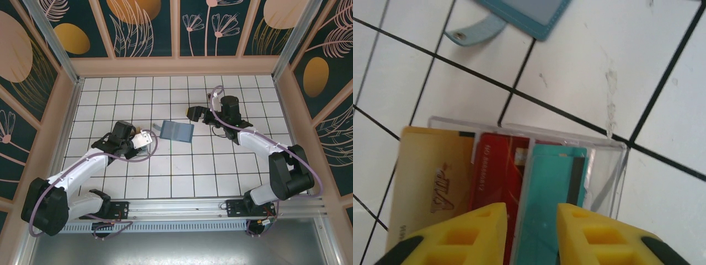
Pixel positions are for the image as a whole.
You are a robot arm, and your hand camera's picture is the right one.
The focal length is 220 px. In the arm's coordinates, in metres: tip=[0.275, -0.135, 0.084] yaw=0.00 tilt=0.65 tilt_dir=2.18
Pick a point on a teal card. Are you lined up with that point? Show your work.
Teal card: pixel (554, 199)
Going straight down, the gripper lands at: (552, 198)
Gap right in the image ≈ 0.000 m
Gap up in the image ≈ -0.001 m
Image right, in the arm's axes = (cos(yaw), sin(yaw)) = (cos(0.00), sin(0.00)) = (1.000, 0.000)
Image up, in the arm's axes = (-sin(yaw), cos(yaw)) = (0.000, 1.000)
Move = gap right · image right + gap up · image up = 0.000 · (1.000, 0.000) + (-0.001) · (0.000, 1.000) = (0.000, -0.001) m
Goal = tip + move = (0.275, -0.135) + (0.000, -0.001) = (0.275, -0.136) m
Distance to move = √(0.000² + (-0.001)²) = 0.001 m
Lined up (within 0.02 m)? 0.001 < 0.02, so yes
